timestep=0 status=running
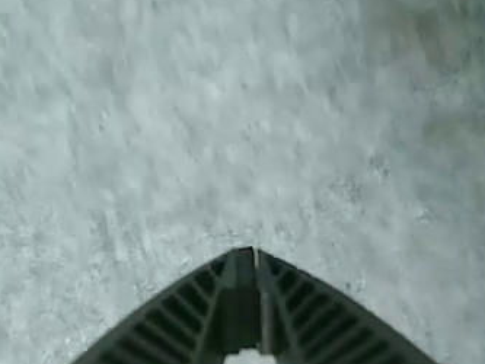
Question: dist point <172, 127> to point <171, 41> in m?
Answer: approx. 0.03 m

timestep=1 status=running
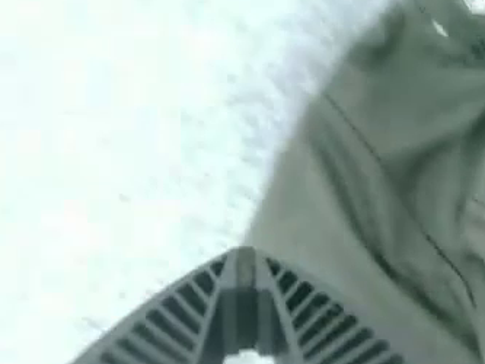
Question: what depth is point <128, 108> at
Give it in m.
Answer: approx. 0.29 m

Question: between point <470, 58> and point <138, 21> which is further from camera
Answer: point <138, 21>

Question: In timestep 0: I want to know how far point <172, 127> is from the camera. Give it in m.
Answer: approx. 0.26 m

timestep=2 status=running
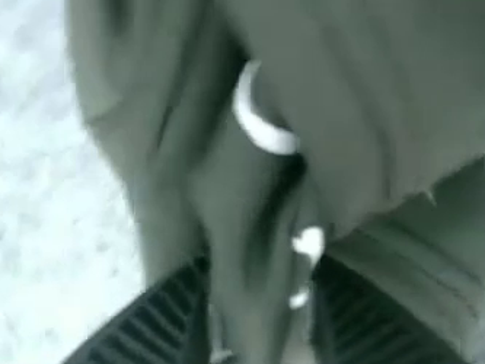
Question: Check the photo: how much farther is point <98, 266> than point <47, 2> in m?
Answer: approx. 0.04 m

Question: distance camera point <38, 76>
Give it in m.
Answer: approx. 0.18 m

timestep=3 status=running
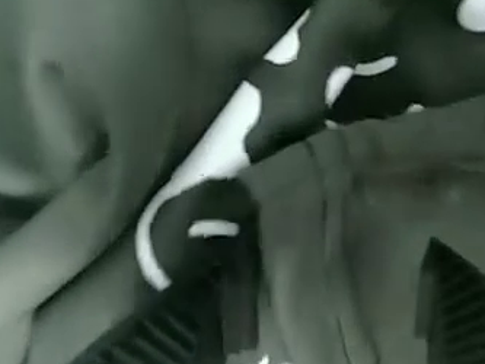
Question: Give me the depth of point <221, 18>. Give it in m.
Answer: approx. 0.13 m

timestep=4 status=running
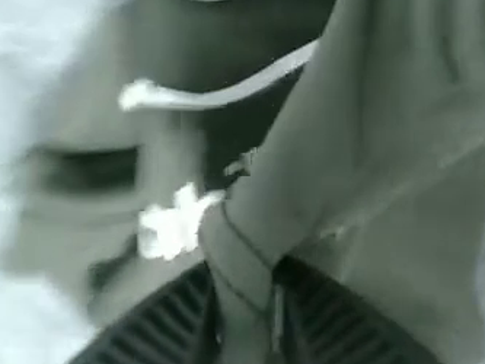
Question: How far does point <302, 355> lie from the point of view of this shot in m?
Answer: approx. 0.10 m

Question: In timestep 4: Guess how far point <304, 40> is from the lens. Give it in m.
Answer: approx. 0.15 m

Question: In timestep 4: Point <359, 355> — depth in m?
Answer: approx. 0.10 m

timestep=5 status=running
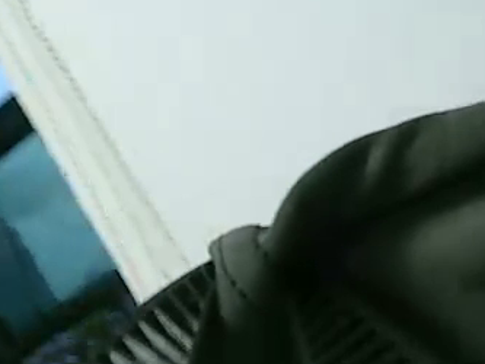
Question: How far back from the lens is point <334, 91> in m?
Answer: approx. 0.63 m

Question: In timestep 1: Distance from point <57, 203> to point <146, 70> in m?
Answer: approx. 0.07 m

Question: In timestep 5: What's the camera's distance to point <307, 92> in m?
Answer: approx. 0.64 m

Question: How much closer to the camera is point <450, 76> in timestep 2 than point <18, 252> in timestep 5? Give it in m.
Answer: 2.15 m

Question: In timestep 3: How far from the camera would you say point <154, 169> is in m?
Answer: approx. 0.13 m

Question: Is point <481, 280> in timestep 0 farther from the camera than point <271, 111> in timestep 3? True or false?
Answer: true

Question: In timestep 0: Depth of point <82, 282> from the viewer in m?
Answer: approx. 0.27 m

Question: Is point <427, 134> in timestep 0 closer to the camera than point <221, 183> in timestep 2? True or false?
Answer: false

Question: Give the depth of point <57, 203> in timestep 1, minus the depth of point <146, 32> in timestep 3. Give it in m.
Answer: 0.16 m

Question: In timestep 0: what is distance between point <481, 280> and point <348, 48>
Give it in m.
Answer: approx. 0.10 m

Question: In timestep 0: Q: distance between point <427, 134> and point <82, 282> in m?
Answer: approx. 0.15 m

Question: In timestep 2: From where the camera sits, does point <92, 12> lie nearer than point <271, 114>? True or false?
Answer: false

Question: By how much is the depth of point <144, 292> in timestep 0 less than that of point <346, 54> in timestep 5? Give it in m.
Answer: 0.36 m

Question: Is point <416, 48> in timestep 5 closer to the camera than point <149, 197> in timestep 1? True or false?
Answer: false

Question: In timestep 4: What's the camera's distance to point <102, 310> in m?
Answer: approx. 0.20 m

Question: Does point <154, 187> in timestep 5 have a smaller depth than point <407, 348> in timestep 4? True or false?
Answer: false

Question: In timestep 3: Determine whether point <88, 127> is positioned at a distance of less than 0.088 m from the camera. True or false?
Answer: false

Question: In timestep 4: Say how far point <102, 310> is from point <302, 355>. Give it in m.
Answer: approx. 0.10 m

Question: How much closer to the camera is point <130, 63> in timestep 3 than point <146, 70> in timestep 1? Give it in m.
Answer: 0.16 m

